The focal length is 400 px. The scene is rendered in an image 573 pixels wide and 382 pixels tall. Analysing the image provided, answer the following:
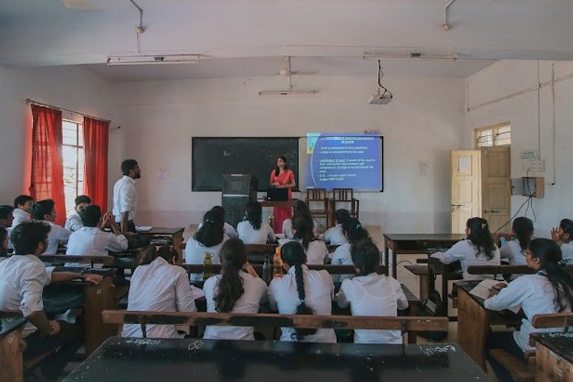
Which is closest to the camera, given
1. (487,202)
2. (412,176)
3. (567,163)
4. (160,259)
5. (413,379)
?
(413,379)

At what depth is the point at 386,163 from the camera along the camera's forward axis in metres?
8.46

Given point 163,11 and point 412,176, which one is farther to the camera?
point 412,176

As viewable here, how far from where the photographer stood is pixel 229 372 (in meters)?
1.42

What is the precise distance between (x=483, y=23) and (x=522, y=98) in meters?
2.48

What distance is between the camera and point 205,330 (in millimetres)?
2072

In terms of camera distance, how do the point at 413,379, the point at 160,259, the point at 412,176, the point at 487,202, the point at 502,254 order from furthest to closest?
the point at 412,176 → the point at 487,202 → the point at 502,254 → the point at 160,259 → the point at 413,379

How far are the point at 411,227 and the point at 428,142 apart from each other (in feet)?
6.11

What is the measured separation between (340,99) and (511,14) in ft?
13.6

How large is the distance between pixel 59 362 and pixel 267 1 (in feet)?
12.9

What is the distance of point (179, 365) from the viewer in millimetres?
1470

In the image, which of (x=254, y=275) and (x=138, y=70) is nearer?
(x=254, y=275)

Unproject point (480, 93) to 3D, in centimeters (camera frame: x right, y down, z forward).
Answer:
(383, -192, 780)

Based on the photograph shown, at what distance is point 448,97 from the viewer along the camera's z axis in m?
8.45

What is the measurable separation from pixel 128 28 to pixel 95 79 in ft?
12.0

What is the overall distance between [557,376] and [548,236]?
495cm

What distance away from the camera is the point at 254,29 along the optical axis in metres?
4.51

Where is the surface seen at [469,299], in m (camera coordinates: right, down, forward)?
(1.17, 0.69, 2.53)

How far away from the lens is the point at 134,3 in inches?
175

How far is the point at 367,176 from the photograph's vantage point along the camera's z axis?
838 centimetres

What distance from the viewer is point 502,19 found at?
176 inches

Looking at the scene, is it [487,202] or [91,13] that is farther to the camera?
[487,202]

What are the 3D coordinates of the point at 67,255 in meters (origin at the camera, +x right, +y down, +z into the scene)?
(-1.80, 0.53, 3.25)
